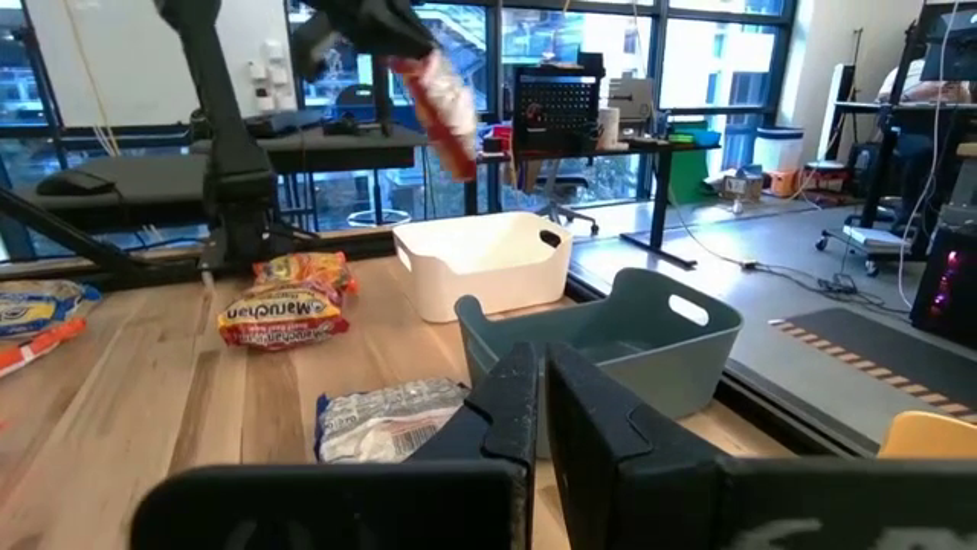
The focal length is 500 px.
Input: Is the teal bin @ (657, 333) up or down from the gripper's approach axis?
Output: Down.
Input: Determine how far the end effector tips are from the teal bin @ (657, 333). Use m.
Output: 0.381 meters.
